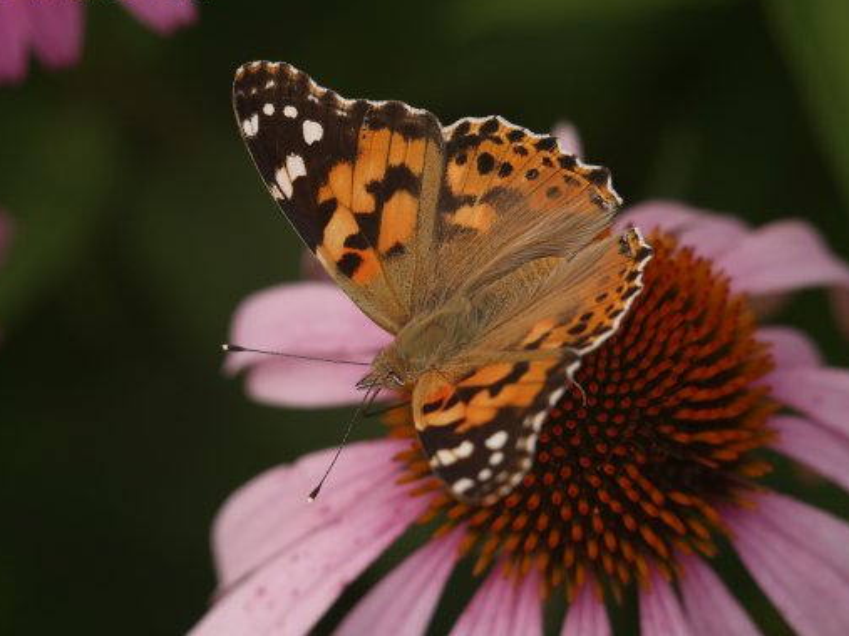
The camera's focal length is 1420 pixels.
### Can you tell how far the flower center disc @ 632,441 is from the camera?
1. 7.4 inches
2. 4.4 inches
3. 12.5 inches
2

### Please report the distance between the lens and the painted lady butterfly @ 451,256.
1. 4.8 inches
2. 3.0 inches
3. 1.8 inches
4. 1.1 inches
1

